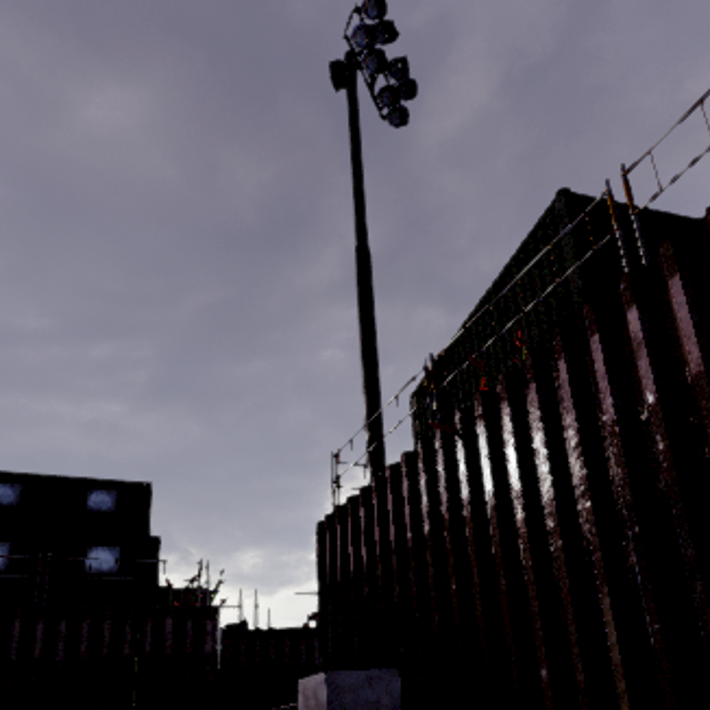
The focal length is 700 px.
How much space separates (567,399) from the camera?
666 centimetres

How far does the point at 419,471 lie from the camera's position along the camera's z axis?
9.53m

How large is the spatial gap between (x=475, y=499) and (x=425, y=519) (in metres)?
1.12

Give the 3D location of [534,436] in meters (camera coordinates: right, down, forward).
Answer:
(1.95, 0.90, 7.27)

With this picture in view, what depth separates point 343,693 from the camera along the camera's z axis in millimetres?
4900

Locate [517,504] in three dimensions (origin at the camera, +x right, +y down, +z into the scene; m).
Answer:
(1.74, 1.60, 7.09)

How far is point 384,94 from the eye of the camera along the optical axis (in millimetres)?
17773

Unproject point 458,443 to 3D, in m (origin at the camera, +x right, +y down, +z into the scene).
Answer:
(1.31, 1.12, 8.43)

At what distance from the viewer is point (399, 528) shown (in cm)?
963

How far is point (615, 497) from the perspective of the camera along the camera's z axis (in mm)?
5991

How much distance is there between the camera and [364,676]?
5021 mm

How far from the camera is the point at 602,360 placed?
6305 millimetres

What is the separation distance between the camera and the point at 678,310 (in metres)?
5.57
